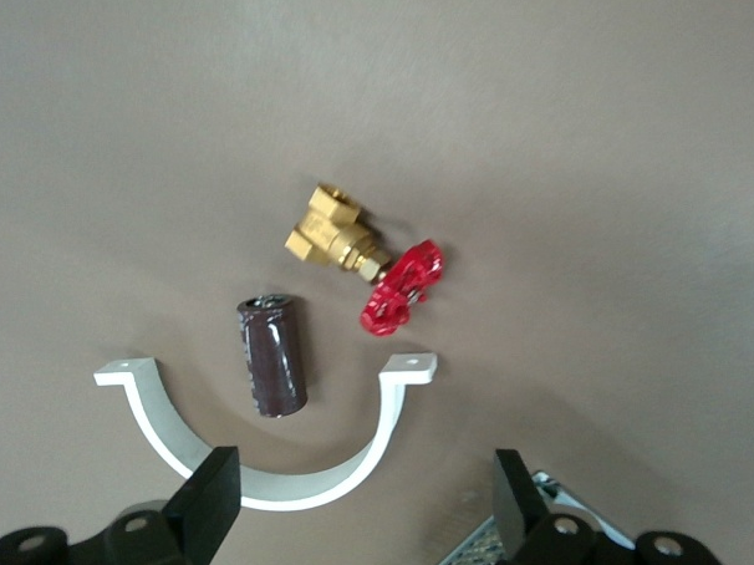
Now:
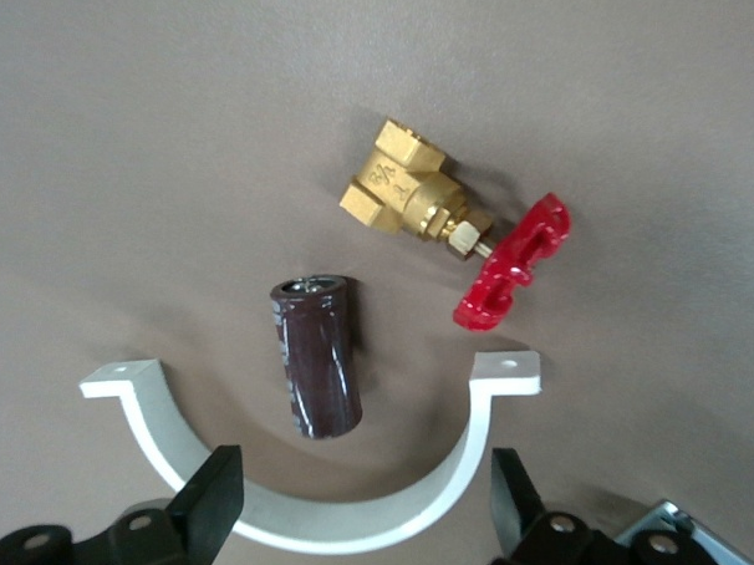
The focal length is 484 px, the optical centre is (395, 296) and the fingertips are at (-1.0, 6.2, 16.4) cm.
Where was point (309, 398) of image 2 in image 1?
[264, 386]
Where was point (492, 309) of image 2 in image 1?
[385, 320]
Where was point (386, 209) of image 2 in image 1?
[316, 249]
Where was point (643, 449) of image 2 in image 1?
[520, 429]
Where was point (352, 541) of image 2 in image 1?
[301, 500]
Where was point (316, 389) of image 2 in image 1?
[270, 379]
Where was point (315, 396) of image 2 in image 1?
[269, 384]
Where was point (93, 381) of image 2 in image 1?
[104, 372]
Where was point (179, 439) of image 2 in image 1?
[169, 420]
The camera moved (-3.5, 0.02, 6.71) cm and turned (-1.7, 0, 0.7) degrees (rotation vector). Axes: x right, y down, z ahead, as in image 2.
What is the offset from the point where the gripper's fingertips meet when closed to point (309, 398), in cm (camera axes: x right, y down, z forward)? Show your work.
Same point in image 1: (264, 386)
Lens distortion: small
Corrected for the turn = (264, 386) rotated by (1.7, 0, -0.7) degrees = (266, 373)
Disparity in x = 266 - 309 = -43 px
Pixels from centre = 266 - 395 = -129 px
Depth = (focal length * move right - pixels from centre * move ahead) / disparity = (484 * (-3.5) - (-129) * 6.71) / (-43) = (-1694 - (-865.59)) / (-43) = -828.41 / (-43) = 19.3 cm
Right of the camera = (x - centre x) * depth / focal length = (309 - 395) * 19.3 / 484 = -3.4 cm
Down from the camera = (y - centre y) * depth / focal length = (398 - 296) * 19.3 / 484 = 4.1 cm
From the fingertips = (right, down, depth) - fingertips = (-3.4, 4.1, 19.3) - (-1.0, 6.2, 16.4) = (-2.4, -2.1, 2.9) cm
Is that point where the fingertips would close? no
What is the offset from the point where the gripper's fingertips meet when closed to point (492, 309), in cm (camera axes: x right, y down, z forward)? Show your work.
Same point in image 1: (385, 320)
Lens distortion: small
Corrected for the turn = (385, 320) rotated by (1.7, 0, -0.7) degrees = (385, 306)
Disparity in x = 385 - 492 = -107 px
Pixels from centre = 385 - 395 = -10 px
Depth = (focal length * move right - pixels from centre * move ahead) / disparity = (484 * (-3.5) - (-10) * 6.71) / (-107) = (-1694 - (-67.1)) / (-107) = -1626.9 / (-107) = 15.2 cm
Right of the camera = (x - centre x) * depth / focal length = (492 - 395) * 15.2 / 484 = 3.0 cm
Down from the camera = (y - centre y) * depth / focal length = (309 - 296) * 15.2 / 484 = 0.4 cm
From the fingertips = (right, down, depth) - fingertips = (3.0, 0.4, 15.2) - (-1.0, 6.2, 16.4) = (4.0, -5.8, -1.2) cm
Is that point where the fingertips would close? no
